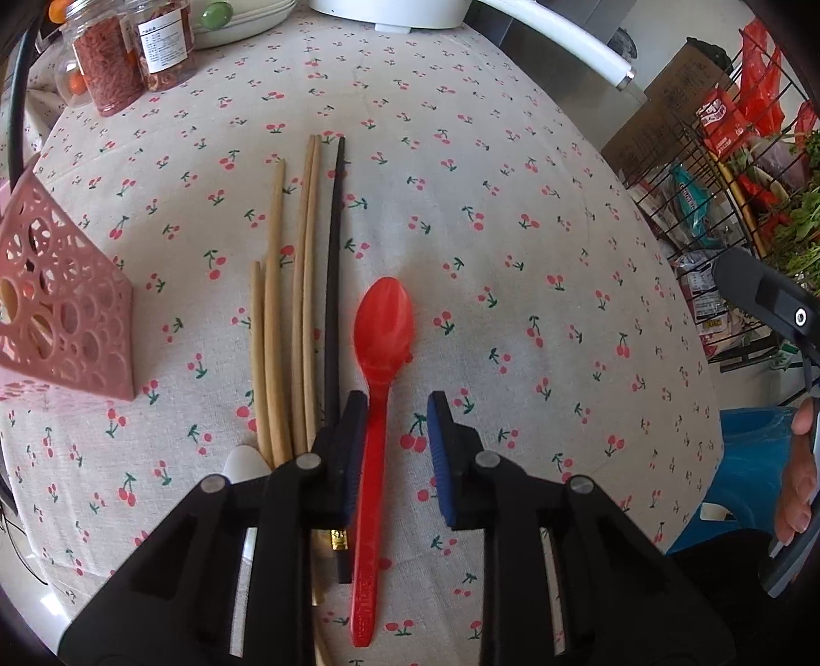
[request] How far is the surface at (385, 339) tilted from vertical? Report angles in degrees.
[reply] 82°
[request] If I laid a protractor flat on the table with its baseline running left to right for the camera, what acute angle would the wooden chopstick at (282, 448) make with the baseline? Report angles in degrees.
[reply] 81°
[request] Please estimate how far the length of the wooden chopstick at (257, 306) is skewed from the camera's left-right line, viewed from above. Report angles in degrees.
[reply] 80°
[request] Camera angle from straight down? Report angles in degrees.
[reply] 21°
